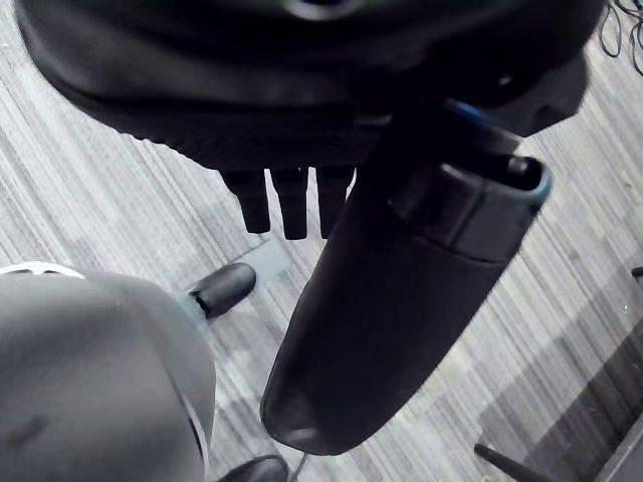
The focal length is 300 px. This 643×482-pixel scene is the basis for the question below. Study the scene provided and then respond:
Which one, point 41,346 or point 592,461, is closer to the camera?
point 41,346

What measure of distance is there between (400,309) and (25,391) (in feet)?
0.504

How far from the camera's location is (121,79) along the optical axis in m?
0.049

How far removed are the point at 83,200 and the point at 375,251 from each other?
672mm

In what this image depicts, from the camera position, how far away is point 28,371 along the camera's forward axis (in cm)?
12.7

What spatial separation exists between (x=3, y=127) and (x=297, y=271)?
0.588 m

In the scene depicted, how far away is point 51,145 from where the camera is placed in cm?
54.5

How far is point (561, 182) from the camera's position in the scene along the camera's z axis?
84.7cm

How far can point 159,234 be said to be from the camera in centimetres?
56.9

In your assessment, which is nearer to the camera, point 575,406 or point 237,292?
point 237,292

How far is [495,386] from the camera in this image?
0.711 meters

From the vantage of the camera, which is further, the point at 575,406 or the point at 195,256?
the point at 575,406

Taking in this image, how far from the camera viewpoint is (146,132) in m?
0.064

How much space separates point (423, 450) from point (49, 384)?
0.710 meters

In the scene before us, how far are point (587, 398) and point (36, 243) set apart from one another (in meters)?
1.260

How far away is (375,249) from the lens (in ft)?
0.224

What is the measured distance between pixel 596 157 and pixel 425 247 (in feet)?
3.880

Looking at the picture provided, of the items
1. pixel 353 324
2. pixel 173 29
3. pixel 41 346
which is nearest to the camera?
pixel 173 29

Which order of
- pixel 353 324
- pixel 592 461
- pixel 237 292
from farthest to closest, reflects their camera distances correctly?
pixel 592 461 → pixel 237 292 → pixel 353 324

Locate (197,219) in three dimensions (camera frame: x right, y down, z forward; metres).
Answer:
(-0.263, -0.068, 0.586)

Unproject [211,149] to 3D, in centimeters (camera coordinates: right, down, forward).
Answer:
(-3.0, -2.5, 7.3)

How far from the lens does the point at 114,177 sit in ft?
1.843

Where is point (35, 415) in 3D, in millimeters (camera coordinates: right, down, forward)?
(-120, 65, 120)
